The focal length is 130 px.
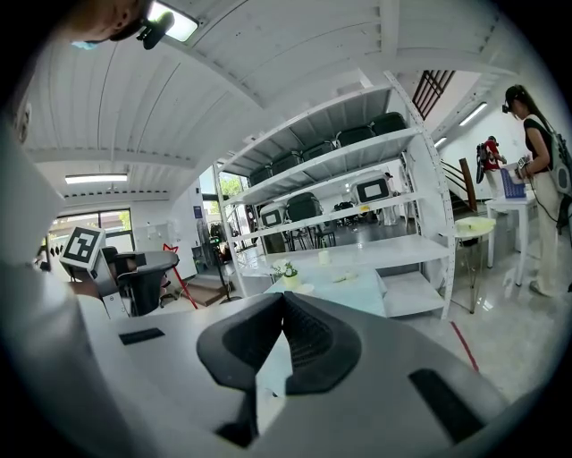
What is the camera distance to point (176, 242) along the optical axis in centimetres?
327.6

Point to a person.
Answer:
(541, 171)

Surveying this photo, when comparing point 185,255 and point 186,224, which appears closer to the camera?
point 185,255

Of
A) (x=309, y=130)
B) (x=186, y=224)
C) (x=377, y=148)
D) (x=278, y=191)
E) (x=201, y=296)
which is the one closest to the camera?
(x=377, y=148)

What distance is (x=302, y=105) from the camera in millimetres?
1638

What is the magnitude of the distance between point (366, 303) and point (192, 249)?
4563mm

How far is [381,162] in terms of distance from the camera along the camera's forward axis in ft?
3.903

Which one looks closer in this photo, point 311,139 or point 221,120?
point 311,139

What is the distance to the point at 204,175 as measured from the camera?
199.54 inches

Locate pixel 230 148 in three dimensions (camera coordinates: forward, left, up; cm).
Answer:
(220.6, 104.9, 144.7)

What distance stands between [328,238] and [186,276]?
3.927m

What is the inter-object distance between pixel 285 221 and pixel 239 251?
464.6cm

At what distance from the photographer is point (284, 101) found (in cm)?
154.2

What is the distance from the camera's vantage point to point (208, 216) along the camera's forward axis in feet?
15.806

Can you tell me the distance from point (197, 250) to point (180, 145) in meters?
3.023

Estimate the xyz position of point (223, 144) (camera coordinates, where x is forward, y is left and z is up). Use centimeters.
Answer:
(218.8, 118.0, 153.2)

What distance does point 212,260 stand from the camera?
1918mm

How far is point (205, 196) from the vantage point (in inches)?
193.11
